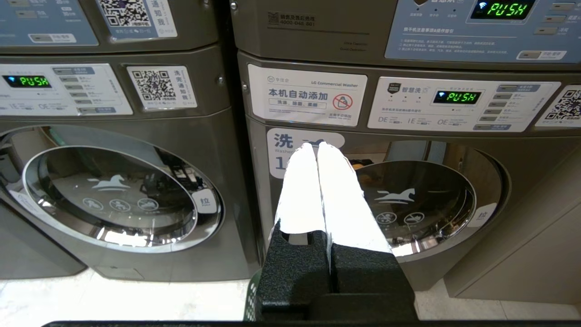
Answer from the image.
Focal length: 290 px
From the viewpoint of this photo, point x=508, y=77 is forty-five centimetres away.
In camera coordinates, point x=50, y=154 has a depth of sixty-five centimetres.
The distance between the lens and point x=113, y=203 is eighty centimetres.
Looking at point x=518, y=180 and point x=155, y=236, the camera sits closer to point x=518, y=180.
